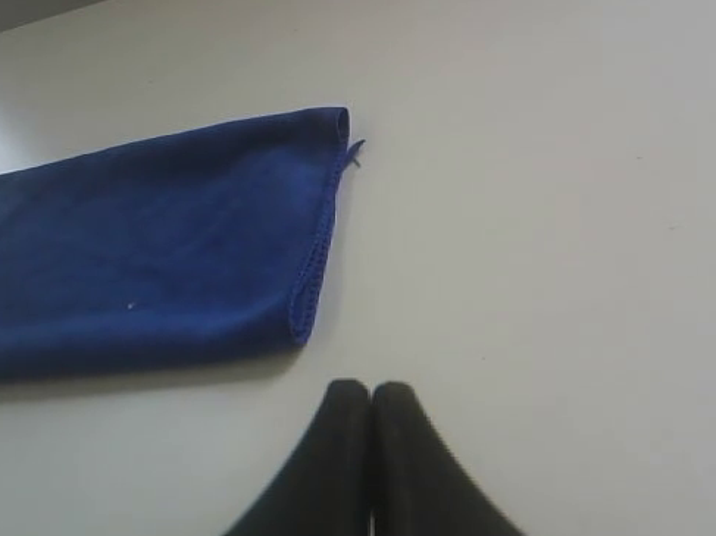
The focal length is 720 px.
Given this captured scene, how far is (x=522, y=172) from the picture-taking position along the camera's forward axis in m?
0.357

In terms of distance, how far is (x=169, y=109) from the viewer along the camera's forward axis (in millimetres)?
533

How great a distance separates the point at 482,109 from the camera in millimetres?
402

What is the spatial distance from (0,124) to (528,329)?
1.679ft

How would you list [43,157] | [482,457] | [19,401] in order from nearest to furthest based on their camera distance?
[482,457], [19,401], [43,157]

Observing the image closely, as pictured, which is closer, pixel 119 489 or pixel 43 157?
pixel 119 489

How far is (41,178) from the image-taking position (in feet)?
1.643

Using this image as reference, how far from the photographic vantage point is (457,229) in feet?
1.137

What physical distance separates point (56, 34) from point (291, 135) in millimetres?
424

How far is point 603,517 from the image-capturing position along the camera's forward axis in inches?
9.31

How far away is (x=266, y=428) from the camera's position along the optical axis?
0.307 meters

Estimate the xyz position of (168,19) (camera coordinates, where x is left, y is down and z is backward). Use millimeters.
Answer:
(170, -223, -649)

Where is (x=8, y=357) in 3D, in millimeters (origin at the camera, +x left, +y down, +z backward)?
(180, 46, -380)

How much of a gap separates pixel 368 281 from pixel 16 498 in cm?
18.4

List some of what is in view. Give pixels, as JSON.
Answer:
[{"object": "short loose thread", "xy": [356, 150]}]

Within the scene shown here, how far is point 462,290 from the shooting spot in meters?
0.320

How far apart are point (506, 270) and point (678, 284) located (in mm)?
69

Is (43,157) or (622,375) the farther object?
(43,157)
